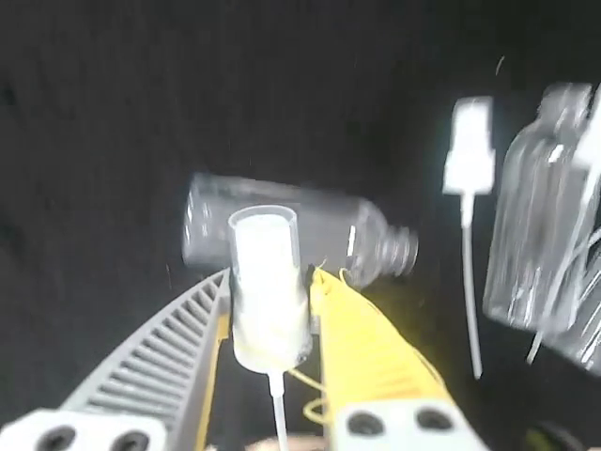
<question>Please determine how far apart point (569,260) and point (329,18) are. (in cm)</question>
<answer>17.6 centimeters</answer>
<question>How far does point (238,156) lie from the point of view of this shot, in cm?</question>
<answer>22.2 centimeters</answer>
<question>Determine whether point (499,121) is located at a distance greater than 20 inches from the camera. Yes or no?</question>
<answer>No</answer>
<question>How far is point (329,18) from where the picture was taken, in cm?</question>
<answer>20.9 centimeters</answer>
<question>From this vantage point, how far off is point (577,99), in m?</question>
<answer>0.204 meters</answer>
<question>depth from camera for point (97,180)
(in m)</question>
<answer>0.224 meters</answer>
